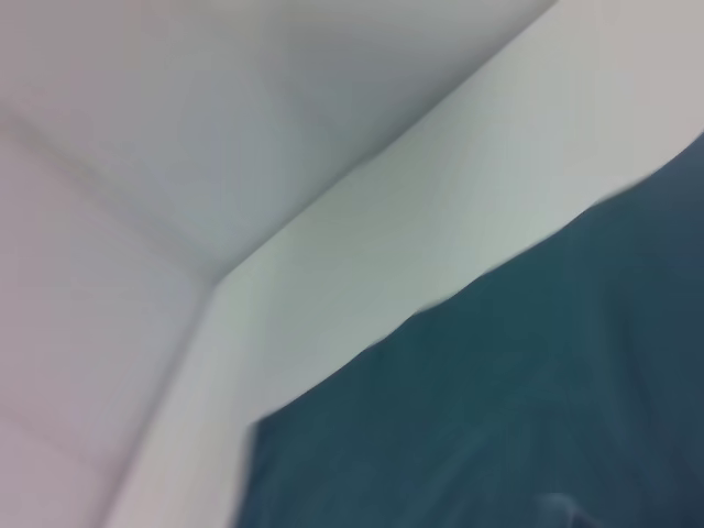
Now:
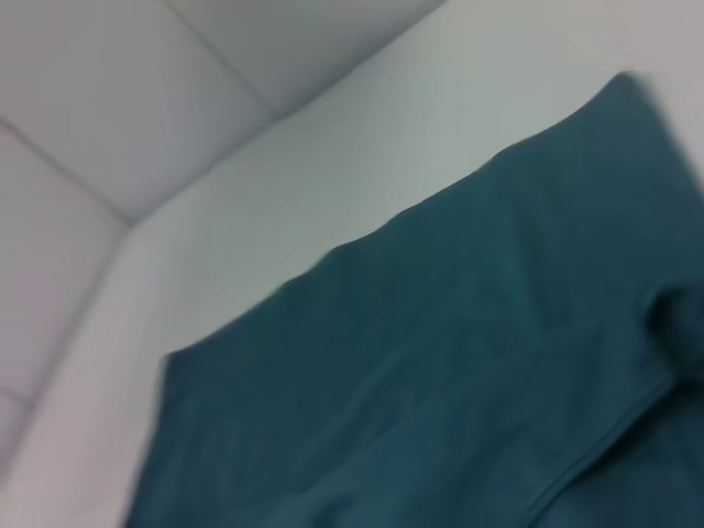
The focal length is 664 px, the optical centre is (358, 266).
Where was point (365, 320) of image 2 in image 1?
[448, 394]
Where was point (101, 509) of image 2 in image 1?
out of view
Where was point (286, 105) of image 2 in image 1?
[352, 162]
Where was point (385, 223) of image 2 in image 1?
[461, 290]
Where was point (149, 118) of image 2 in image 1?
[222, 183]
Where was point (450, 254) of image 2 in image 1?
[531, 326]
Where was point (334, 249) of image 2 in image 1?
[411, 317]
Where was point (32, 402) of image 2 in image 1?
[125, 462]
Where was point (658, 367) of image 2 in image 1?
out of view
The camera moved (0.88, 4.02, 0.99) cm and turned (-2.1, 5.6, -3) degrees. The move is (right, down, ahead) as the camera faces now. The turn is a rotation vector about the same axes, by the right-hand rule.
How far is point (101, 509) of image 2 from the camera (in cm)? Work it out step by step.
Match in image 1: out of view, so can't triangulate
Estimated depth ≈ 62.7 cm
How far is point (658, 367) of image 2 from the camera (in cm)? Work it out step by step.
Match in image 1: out of view, so can't triangulate
Estimated depth ≈ 28.8 cm
